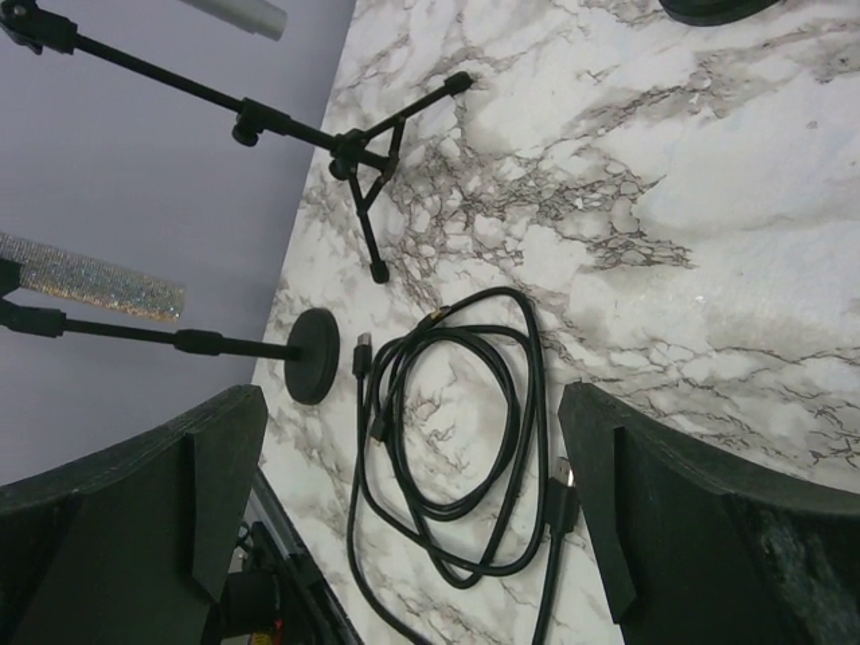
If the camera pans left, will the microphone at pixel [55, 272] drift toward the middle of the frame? yes
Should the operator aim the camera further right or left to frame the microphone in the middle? left
